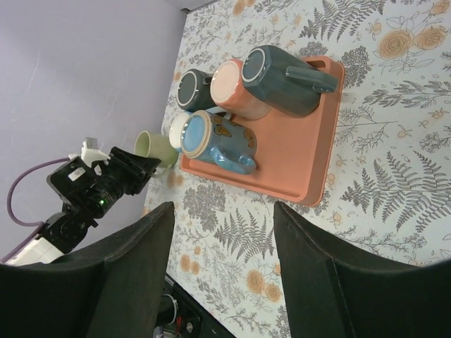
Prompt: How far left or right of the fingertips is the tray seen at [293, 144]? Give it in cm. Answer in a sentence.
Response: The lateral move that lines the hand up with the tray is 11.1cm to the right.

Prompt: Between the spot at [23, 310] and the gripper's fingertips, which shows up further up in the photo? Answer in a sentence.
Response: The gripper's fingertips are further up in the photo.

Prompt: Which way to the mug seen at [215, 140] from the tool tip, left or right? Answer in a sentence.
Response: The mug seen at [215, 140] lies to the gripper's left.

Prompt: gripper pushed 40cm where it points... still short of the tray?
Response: nope

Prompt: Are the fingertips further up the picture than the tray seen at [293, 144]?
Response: Nope.

